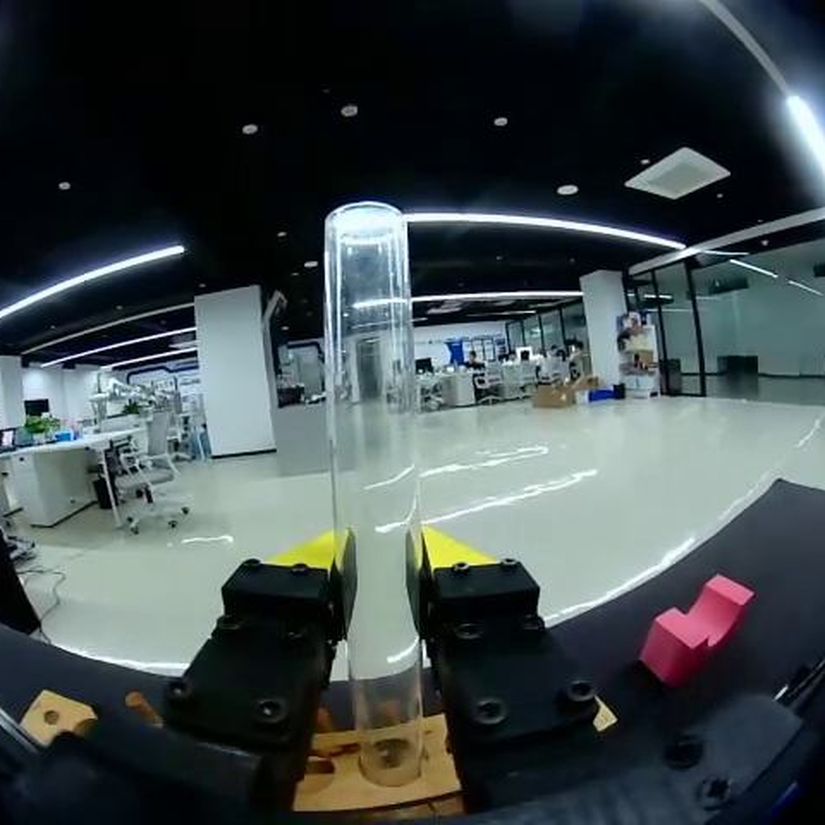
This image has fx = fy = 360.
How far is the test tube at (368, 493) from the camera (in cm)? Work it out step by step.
True size ≈ 2.1 cm
Opposite edges: (333, 495), (418, 492)
Size in the image = √((418 - 333)² + (495 - 492)²) = 85 px
Depth = focal length · true size / size in the image = 360 · 2.1 / 85 = 8.9 cm
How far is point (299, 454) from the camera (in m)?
3.603
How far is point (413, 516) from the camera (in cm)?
8.7
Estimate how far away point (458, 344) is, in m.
5.186
